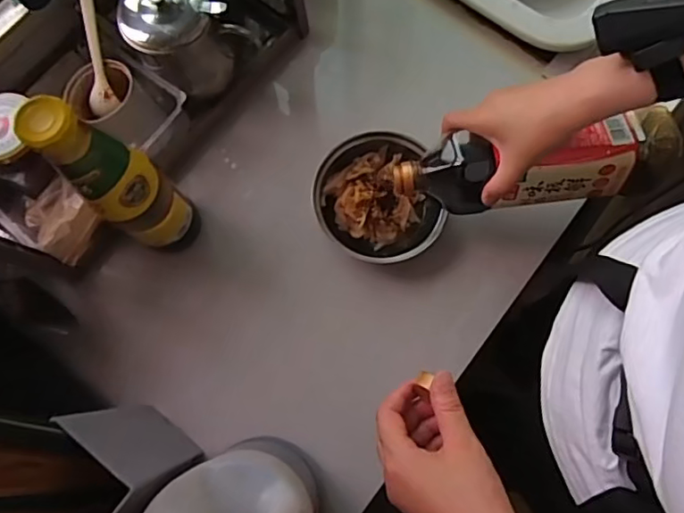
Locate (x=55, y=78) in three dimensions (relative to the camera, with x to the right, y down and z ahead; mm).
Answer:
(-312, -196, 618)

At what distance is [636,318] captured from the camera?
31.9cm

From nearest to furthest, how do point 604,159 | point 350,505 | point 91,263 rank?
point 604,159 < point 350,505 < point 91,263

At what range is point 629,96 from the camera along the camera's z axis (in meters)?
0.41

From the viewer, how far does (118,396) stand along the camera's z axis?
1.898 feet

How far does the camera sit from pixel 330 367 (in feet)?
1.97

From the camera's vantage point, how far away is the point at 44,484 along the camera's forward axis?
16.17 inches

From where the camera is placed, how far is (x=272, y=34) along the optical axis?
70.3cm

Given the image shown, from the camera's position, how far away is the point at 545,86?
0.44m

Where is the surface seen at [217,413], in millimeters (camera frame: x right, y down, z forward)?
(-126, 160, 579)

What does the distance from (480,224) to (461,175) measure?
0.407ft

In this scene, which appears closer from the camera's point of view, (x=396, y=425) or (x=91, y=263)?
(x=396, y=425)

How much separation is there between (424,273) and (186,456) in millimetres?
305

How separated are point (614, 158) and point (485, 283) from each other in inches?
7.42

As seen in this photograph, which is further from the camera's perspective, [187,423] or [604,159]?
[187,423]

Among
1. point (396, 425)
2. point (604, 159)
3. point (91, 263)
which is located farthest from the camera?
point (91, 263)

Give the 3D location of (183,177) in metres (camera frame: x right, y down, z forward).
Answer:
(-0.179, -0.090, 0.639)

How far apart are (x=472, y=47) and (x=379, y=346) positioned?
0.39m

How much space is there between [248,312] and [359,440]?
0.18 m

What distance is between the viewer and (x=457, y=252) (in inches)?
24.35

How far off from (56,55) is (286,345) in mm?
398

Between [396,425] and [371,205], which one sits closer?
[396,425]

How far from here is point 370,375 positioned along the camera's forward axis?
0.60m
